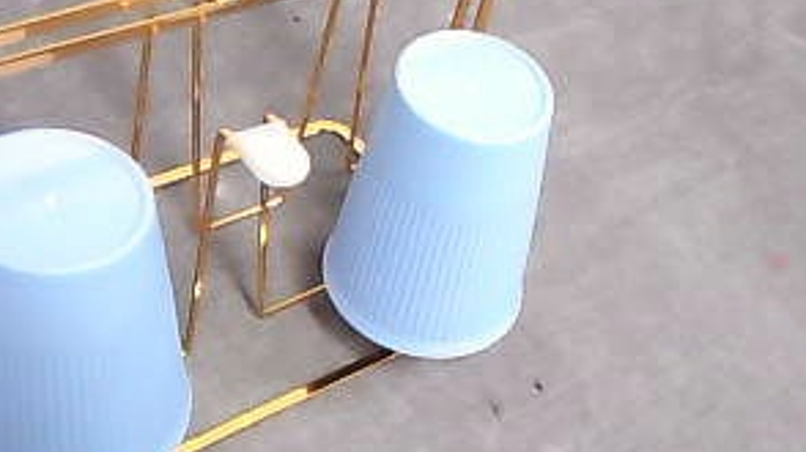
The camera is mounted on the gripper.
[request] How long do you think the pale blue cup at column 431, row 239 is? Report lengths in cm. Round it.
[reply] 13 cm.
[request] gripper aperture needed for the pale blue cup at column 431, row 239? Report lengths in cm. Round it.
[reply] 7 cm.
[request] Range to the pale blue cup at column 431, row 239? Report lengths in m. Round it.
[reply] 0.45 m.
